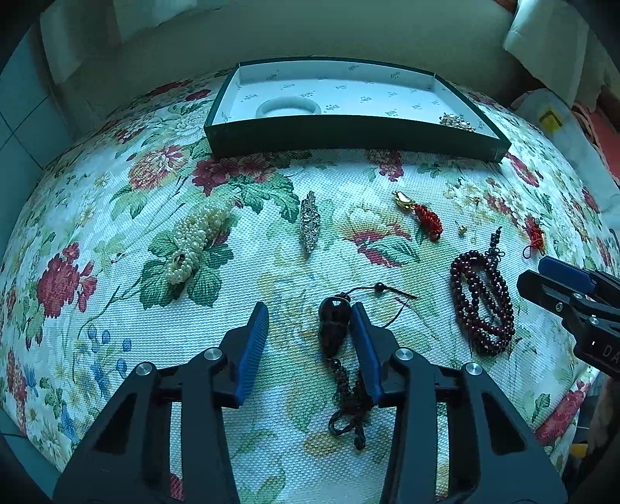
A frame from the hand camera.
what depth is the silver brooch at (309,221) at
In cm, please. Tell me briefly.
Somewhere near 14.9 cm.
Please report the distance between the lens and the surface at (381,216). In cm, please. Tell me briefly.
Close to 16.4 cm.
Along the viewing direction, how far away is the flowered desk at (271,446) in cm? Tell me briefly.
9.1 cm.
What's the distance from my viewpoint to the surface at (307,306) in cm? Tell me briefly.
The depth is 13.1 cm.
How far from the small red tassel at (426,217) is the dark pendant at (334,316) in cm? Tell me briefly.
roughly 9.7 cm
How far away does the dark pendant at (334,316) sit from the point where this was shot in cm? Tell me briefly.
About 11.5 cm from the camera.
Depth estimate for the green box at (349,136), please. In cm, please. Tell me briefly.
18.8 cm, roughly.
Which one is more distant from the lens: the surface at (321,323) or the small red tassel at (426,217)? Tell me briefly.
Probably the small red tassel at (426,217).
